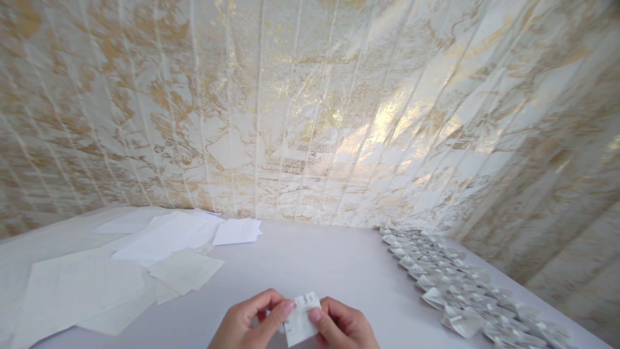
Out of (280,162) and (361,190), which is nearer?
(280,162)

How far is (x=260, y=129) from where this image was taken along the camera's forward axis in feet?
1.193

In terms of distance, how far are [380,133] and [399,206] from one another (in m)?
0.348

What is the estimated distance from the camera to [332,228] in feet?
1.799

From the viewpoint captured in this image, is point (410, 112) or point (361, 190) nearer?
point (410, 112)

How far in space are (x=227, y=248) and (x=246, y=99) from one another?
469mm

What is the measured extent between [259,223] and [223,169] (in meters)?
0.250

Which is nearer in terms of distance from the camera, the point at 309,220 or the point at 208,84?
the point at 208,84

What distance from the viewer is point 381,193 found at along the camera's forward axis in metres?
0.488

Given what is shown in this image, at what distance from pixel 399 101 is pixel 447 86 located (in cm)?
10.6

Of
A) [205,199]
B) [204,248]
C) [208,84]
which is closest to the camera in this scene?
[208,84]

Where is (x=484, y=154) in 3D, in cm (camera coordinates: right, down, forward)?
(51.3, -8.9, 44.7)

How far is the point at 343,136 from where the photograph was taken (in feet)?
1.210

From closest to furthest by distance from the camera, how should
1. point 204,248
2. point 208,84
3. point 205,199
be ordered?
1. point 208,84
2. point 204,248
3. point 205,199

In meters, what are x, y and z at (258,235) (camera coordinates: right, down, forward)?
(-0.149, 0.226, 0.440)

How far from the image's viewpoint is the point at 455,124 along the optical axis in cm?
39.1

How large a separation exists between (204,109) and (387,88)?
1.335ft

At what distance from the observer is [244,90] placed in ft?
1.072

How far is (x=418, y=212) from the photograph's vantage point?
539 millimetres

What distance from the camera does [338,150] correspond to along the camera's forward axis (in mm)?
387

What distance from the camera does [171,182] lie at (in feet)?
1.455

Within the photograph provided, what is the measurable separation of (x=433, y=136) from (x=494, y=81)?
178 mm

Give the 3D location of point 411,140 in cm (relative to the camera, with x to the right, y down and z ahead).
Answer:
(26.5, -12.6, 39.5)
